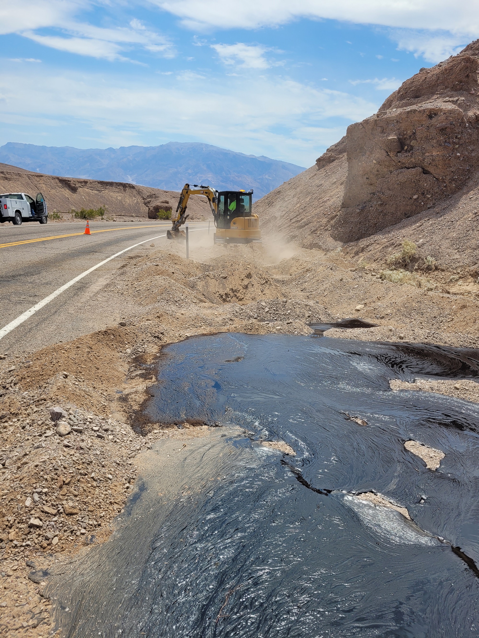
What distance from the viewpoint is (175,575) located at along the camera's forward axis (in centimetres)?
336

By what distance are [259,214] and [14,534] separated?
29.0 m

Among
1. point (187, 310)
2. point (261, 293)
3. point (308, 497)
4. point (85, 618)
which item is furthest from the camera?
point (261, 293)

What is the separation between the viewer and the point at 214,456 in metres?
4.88

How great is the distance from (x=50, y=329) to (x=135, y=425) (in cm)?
292

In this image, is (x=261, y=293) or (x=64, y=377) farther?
(x=261, y=293)

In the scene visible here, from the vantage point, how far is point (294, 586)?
335 cm

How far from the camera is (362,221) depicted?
62.9ft

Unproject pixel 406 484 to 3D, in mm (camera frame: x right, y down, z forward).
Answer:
(1774, 1759, 4703)

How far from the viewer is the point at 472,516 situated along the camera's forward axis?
426cm

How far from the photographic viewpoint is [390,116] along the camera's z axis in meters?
18.6

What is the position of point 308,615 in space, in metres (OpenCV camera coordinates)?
(0.49, 2.10, 3.13)

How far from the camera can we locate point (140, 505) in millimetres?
4074

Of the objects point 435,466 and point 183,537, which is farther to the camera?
point 435,466

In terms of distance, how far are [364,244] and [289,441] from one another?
45.5ft

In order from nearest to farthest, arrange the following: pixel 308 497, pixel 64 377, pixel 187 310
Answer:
pixel 308 497
pixel 64 377
pixel 187 310

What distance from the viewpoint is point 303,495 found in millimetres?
4367

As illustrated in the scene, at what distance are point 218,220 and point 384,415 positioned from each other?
15022 mm

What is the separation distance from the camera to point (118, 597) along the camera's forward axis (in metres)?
3.17

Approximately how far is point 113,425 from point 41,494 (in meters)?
1.45

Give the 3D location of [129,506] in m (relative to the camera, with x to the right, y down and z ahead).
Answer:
(-1.00, 1.71, 4.06)

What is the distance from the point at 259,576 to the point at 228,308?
7872 millimetres

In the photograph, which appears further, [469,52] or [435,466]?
[469,52]
